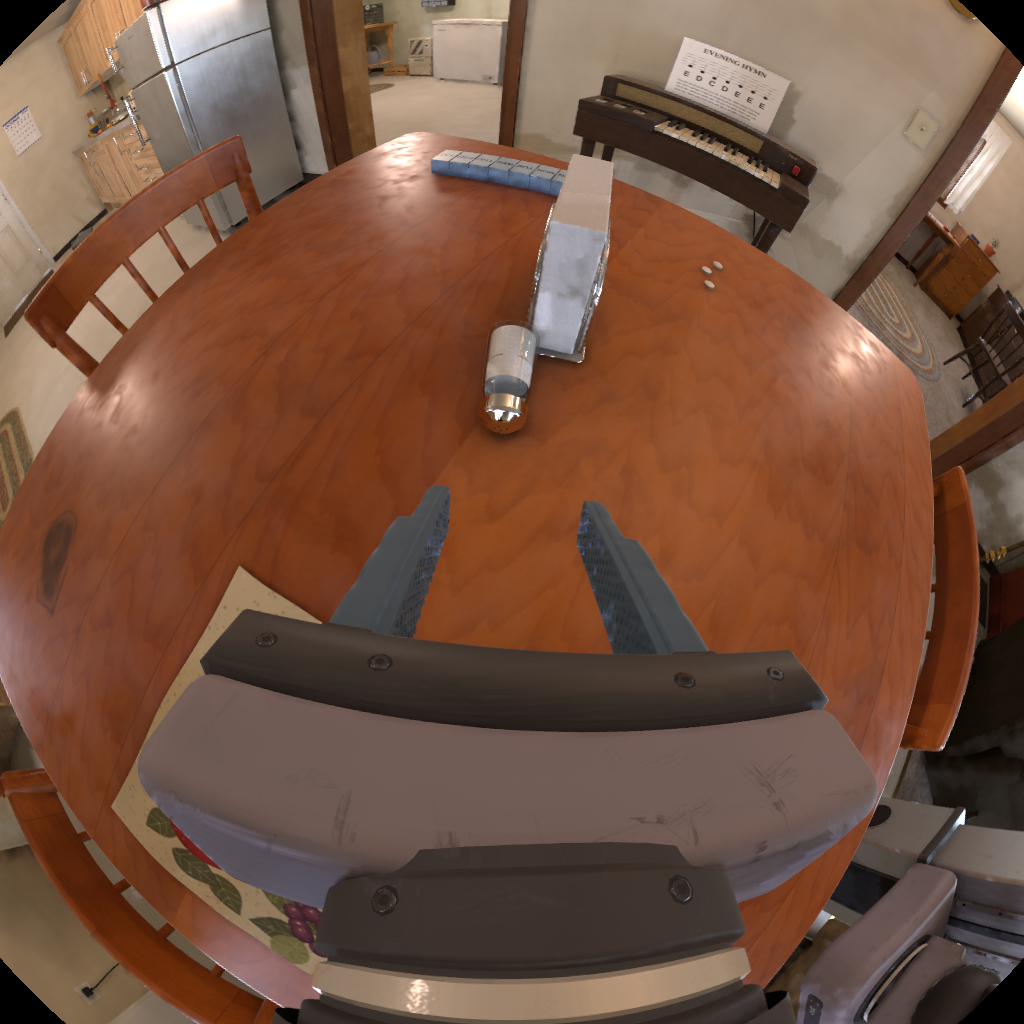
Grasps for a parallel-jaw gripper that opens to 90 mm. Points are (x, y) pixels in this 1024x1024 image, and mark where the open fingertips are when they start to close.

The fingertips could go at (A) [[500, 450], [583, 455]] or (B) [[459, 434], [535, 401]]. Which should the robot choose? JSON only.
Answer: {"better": "B", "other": "slips"}

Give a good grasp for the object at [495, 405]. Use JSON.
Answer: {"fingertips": [[461, 424], [542, 427]]}

